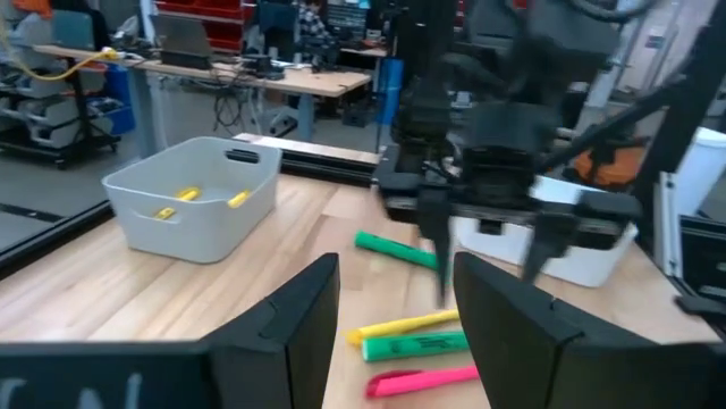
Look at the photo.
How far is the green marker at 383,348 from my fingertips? 23 centimeters.
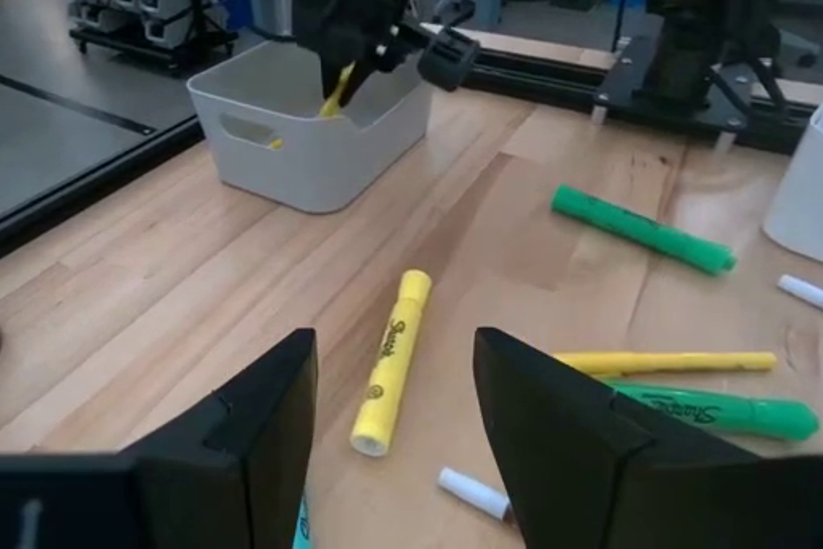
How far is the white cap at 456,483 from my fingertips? 15 centimeters.
